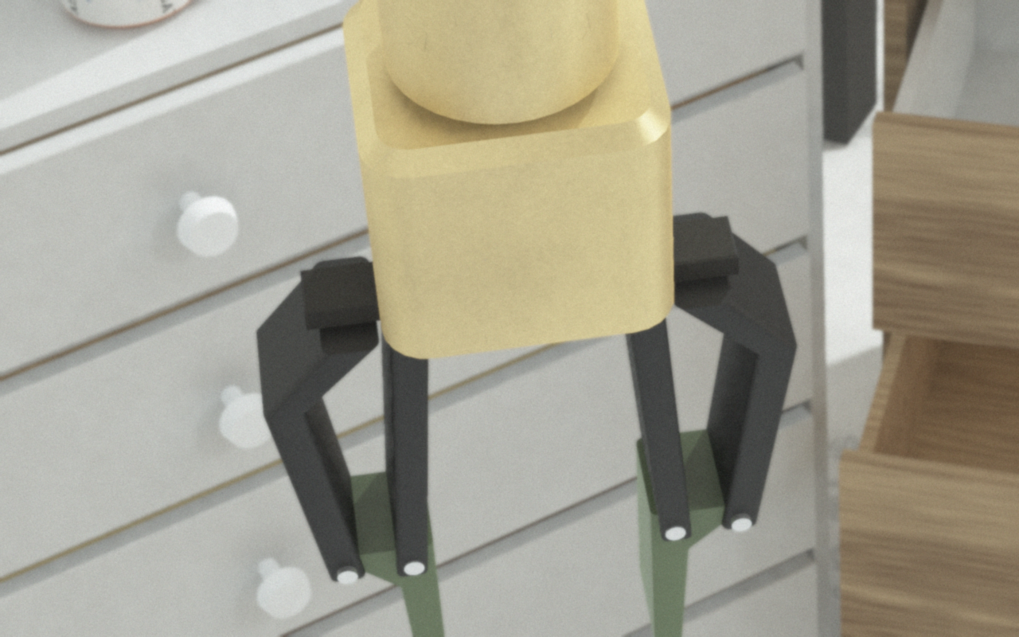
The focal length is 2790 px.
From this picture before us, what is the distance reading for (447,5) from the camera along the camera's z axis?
0.498 meters

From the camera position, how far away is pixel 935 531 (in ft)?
4.769

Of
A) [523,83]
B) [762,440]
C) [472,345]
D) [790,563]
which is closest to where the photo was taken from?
[523,83]

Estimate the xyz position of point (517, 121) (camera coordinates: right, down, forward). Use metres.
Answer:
(0.002, -0.037, 0.517)

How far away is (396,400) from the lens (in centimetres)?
58.1

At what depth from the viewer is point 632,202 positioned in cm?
53.0

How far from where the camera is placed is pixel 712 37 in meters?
1.364

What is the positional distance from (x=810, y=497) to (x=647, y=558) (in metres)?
0.973

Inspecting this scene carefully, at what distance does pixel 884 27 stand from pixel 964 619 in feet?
1.057

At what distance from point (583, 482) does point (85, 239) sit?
0.367 metres

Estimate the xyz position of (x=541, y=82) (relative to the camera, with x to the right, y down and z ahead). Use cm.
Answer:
(0.6, -4.3, 51.1)

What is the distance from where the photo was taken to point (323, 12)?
1256 millimetres

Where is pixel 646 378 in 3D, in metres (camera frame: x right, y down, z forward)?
(0.029, 0.013, 0.586)

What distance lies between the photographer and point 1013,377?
167.7 cm

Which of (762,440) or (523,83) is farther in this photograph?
(762,440)

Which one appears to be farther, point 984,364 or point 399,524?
point 984,364

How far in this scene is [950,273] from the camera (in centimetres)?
144.8

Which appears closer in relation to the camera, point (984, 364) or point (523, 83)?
point (523, 83)

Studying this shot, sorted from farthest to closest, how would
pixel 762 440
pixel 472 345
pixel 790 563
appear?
pixel 790 563 → pixel 762 440 → pixel 472 345

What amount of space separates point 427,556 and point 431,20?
0.164 meters

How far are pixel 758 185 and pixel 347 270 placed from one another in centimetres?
87.9

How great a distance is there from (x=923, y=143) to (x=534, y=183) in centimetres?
89.8

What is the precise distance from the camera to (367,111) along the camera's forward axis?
1.729ft
